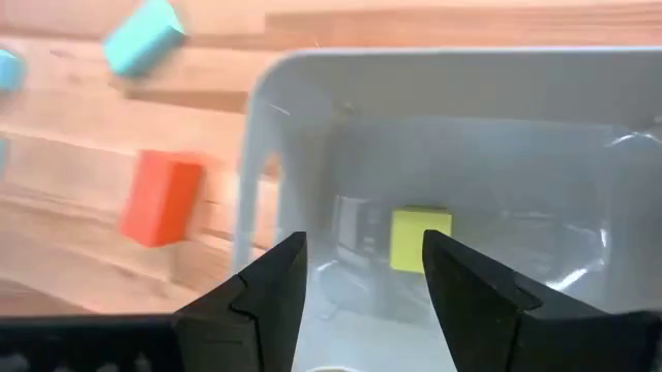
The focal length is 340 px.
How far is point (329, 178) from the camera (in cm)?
21.7
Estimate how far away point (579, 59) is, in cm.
11.2
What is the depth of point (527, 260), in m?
0.182
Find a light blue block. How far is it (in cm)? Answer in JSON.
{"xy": [150, 34], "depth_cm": 24.5}
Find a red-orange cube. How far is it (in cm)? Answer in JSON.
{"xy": [169, 171], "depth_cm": 22.2}
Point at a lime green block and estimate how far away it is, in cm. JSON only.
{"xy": [415, 220], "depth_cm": 17.0}
